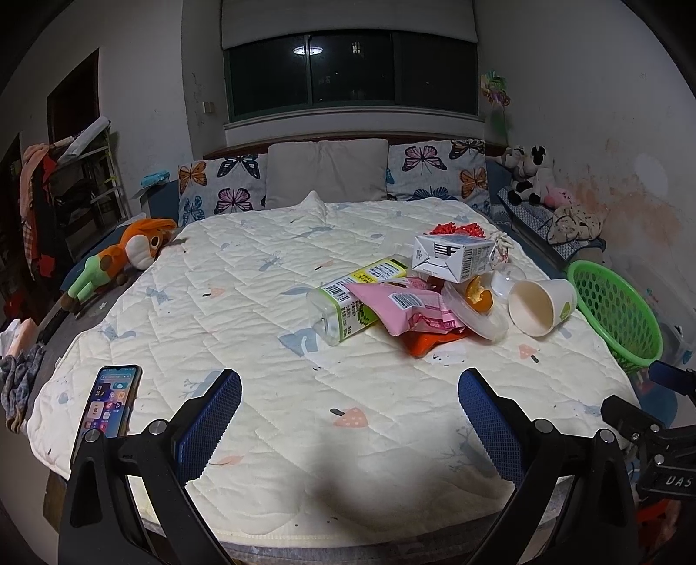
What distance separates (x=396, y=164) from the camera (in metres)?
1.143

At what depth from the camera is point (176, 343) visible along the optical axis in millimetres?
294

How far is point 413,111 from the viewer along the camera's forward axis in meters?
1.628

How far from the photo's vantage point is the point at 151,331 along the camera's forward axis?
31.2cm

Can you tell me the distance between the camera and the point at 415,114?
1640 mm

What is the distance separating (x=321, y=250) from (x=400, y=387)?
0.947 feet

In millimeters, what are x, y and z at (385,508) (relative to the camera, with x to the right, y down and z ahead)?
(28, 156, 150)

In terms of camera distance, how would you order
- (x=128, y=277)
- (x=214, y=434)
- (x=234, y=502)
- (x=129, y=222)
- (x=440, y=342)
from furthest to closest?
(x=129, y=222), (x=128, y=277), (x=440, y=342), (x=234, y=502), (x=214, y=434)

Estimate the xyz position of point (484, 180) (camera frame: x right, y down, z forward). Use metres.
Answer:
(0.719, -0.604, 1.176)

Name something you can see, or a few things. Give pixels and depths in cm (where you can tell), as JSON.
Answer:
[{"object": "orange plush toy", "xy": [122, 257], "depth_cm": 42.2}, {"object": "green label", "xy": [348, 300], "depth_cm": 26.4}, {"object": "pink wrapper", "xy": [409, 304], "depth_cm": 23.1}, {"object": "green mesh basket", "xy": [615, 309]}, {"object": "phone", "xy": [106, 407]}, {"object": "tipped white paper cup", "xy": [541, 304], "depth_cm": 25.5}]

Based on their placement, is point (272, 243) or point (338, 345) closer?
point (338, 345)

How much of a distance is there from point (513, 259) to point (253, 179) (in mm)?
1173

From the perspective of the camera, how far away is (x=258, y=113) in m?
1.677

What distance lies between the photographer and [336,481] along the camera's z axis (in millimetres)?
171

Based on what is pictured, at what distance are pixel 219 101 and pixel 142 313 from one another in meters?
1.980

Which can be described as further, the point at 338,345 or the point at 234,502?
the point at 338,345

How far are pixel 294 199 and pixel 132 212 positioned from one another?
51.46 inches

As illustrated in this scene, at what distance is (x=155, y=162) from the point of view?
4.041ft
